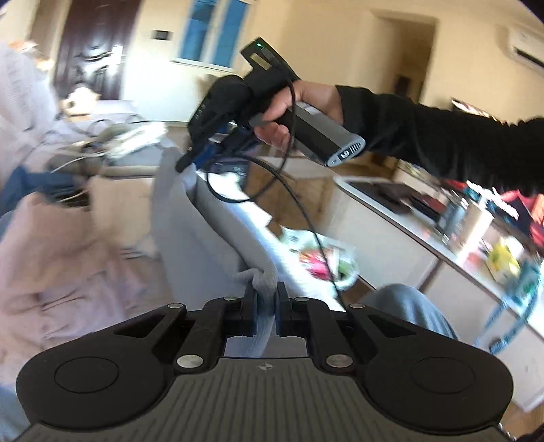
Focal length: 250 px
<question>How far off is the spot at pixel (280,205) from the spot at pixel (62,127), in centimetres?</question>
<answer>Estimated: 135.3 cm.</answer>
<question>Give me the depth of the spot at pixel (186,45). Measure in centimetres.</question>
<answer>Roughly 276.9 cm from the viewpoint.</answer>
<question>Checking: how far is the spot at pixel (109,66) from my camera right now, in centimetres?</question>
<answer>I'd say 233.8 cm.</answer>
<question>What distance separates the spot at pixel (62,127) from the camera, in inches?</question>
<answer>The depth is 34.5 in.</answer>
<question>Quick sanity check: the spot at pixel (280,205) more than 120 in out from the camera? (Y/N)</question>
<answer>N</answer>
